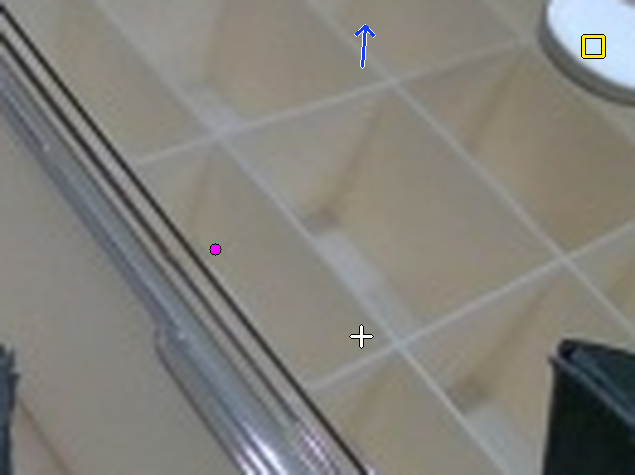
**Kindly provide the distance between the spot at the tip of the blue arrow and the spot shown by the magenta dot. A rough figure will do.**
13cm.

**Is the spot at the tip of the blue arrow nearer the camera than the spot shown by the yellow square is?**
No.

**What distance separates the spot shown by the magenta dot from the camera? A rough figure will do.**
25cm.

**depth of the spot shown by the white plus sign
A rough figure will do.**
22cm.

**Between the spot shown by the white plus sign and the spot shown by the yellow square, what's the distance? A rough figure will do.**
9cm.

